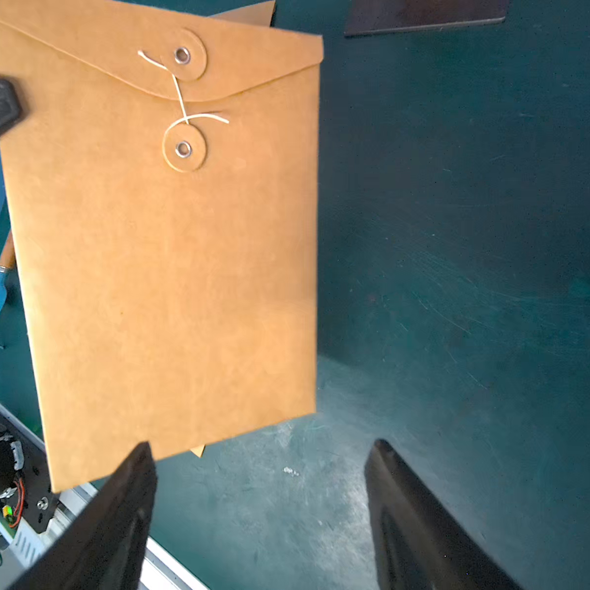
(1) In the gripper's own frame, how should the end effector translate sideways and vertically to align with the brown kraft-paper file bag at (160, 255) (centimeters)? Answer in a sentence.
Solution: To center the brown kraft-paper file bag at (160, 255) on the tool axis, the gripper moves 4.9 centimeters to the left and 2.1 centimeters up.
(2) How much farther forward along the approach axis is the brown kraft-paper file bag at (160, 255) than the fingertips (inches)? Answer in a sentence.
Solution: The gripper's remaining advance to be level with the brown kraft-paper file bag at (160, 255) is 3.6 inches.
